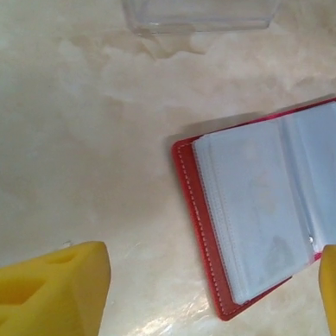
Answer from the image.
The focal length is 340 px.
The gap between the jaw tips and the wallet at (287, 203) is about 130 millimetres.
